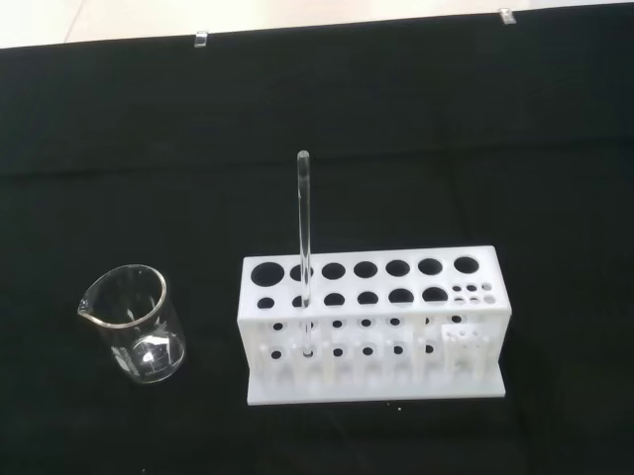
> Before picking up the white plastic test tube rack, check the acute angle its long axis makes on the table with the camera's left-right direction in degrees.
~0 degrees.
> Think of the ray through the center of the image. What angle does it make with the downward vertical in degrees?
~43 degrees.
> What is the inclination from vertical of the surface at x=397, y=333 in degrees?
~7 degrees.
